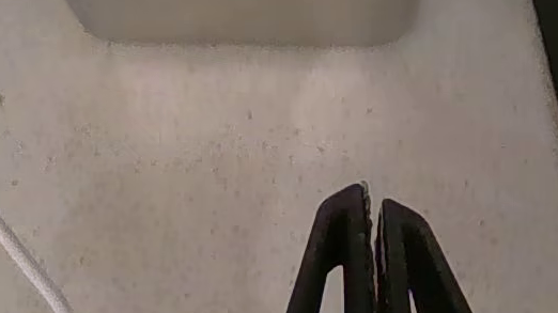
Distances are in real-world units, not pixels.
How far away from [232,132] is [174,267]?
89mm

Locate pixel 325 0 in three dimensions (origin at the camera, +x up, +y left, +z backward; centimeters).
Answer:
(8.1, -2.5, -37.9)

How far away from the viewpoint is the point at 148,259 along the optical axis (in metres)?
0.34

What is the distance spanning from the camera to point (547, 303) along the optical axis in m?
0.31

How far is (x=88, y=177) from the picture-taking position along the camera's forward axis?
371 mm

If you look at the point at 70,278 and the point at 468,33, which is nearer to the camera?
the point at 70,278

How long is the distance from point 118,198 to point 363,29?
0.541ft

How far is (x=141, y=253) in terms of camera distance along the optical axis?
338 millimetres

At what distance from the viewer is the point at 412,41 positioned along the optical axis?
42.4 cm

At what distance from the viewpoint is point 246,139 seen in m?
0.38

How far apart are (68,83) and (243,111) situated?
0.11 metres

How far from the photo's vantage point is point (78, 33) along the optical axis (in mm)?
445

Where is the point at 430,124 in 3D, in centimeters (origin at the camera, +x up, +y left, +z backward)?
(1.7, -8.2, -38.1)

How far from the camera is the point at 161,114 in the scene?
39.7 centimetres

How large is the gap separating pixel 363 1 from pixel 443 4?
0.287ft

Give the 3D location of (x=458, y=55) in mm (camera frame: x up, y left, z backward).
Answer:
(59, -105, -415)

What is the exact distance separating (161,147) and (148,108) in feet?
0.10

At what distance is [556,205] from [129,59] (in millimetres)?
256

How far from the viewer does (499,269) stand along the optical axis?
321 millimetres
